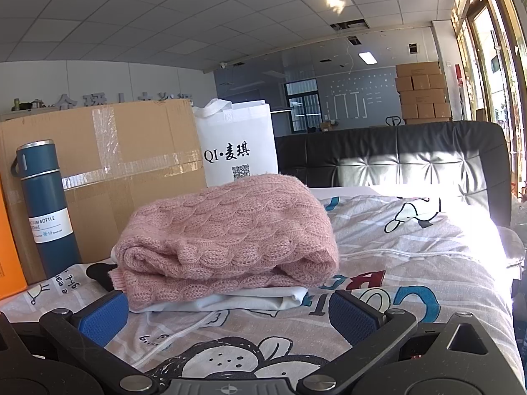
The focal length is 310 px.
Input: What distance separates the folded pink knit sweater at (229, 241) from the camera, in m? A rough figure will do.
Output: 0.27 m.
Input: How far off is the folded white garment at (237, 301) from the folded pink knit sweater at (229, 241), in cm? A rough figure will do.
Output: 6 cm.
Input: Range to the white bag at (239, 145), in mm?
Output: 757 mm.
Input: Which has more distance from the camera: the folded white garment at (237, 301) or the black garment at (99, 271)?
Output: The black garment.
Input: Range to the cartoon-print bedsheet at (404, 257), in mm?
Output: 295 mm.
